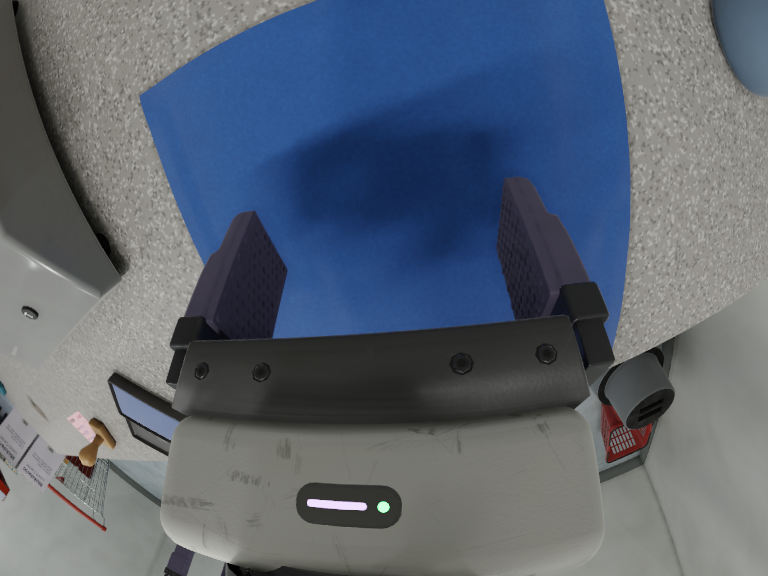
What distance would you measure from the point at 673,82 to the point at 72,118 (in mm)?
402

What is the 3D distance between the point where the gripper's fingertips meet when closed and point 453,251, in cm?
6.0

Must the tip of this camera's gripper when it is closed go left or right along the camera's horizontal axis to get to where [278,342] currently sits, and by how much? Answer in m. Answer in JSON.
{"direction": "left", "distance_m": 0.023}

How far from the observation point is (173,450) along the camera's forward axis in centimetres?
5.8

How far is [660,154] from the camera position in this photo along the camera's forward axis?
134mm

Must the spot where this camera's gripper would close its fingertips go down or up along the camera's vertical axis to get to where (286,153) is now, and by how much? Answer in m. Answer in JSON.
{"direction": "up", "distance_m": 0.044}

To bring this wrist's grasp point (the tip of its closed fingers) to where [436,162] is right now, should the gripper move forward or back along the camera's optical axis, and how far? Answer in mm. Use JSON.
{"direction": "forward", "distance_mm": 22}

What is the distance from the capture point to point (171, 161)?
156 millimetres

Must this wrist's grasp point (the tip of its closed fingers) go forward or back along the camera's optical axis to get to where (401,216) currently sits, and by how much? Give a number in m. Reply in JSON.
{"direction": "forward", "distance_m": 0.038}

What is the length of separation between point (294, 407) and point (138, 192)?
0.666ft

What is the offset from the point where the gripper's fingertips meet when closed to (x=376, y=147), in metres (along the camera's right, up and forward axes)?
(-0.003, 0.044, 0.021)

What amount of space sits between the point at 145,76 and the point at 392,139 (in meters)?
0.160

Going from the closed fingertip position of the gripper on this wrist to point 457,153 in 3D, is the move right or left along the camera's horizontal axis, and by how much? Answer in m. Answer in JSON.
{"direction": "right", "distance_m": 0.037}

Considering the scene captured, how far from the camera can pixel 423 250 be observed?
0.176 meters

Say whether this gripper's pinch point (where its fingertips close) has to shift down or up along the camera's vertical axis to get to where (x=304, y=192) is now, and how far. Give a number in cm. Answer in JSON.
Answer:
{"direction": "up", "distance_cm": 2.6}

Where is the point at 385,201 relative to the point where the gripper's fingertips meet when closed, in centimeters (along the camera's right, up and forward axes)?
(0.2, 2.0, 3.5)

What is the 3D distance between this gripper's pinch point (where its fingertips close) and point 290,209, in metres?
0.066

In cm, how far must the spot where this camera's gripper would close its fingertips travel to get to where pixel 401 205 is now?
4.1

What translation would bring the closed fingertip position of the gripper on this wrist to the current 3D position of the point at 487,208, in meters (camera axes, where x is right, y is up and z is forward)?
(0.055, 0.017, 0.032)

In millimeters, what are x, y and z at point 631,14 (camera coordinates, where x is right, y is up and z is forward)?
(135, 149, 96)
